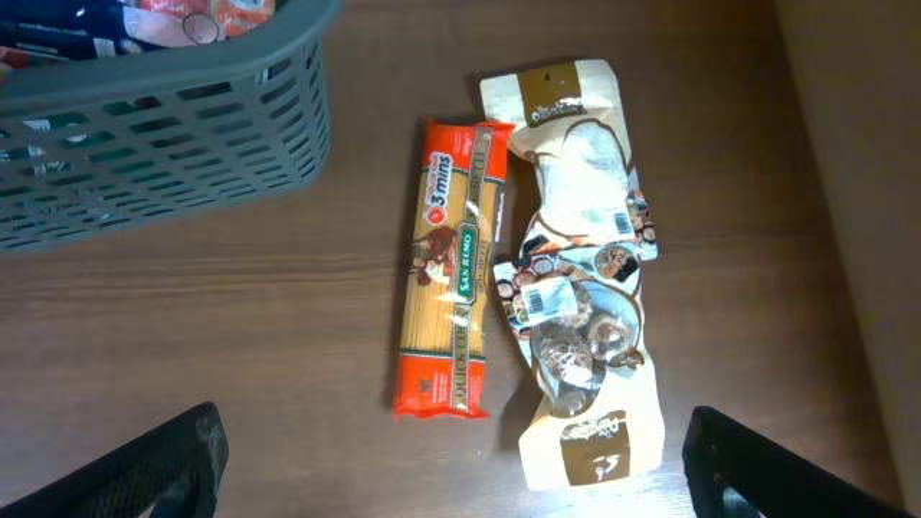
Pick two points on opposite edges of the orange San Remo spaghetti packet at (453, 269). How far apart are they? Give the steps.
Actual size: about 28.0 cm
Edge pixels: (440, 415), (466, 127)
Size in the image = sqrt((466 - 440)^2 + (415 - 127)^2) = 289 px
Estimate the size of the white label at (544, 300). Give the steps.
Actual size: about 4.9 cm
Edge pixels: (525, 306), (572, 293)
Size in the image = sqrt((572 - 525)^2 + (306 - 293)^2) = 49 px
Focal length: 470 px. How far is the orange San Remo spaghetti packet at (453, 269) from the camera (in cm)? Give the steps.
Distance from the camera = focal length * actual size / size in the image = 470 * 28.0 / 289 = 45.5 cm
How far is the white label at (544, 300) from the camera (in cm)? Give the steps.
Distance from the camera = focal length * actual size / size in the image = 470 * 4.9 / 49 = 47.0 cm
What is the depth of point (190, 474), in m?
0.083
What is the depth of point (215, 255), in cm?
45.9
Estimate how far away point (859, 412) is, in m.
0.508
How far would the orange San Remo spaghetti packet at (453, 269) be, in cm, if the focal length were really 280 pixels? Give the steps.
Distance from the camera = focal length * actual size / size in the image = 280 * 28.0 / 289 = 27.1 cm
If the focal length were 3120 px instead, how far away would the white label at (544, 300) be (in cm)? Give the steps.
Distance from the camera = focal length * actual size / size in the image = 3120 * 4.9 / 49 = 312.0 cm
